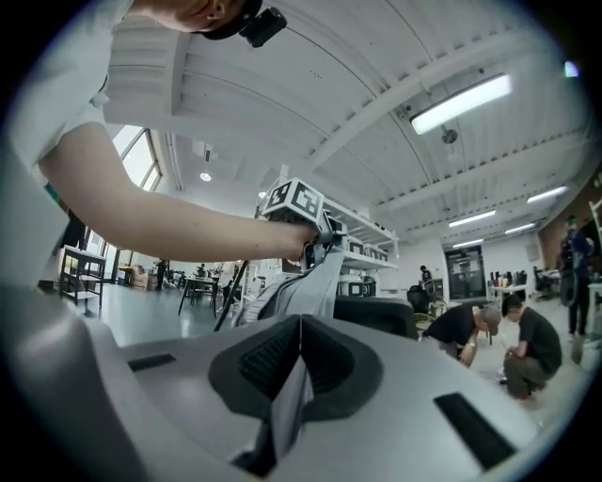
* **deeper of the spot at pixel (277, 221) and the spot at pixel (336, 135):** spot at pixel (336, 135)
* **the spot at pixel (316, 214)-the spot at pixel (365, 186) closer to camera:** spot at pixel (316, 214)
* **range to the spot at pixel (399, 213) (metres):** 3.11
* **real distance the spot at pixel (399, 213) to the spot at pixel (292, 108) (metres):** 3.24
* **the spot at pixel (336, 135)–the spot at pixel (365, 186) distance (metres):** 1.27
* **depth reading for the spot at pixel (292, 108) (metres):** 1.23
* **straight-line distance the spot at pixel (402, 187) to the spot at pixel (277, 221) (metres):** 3.01
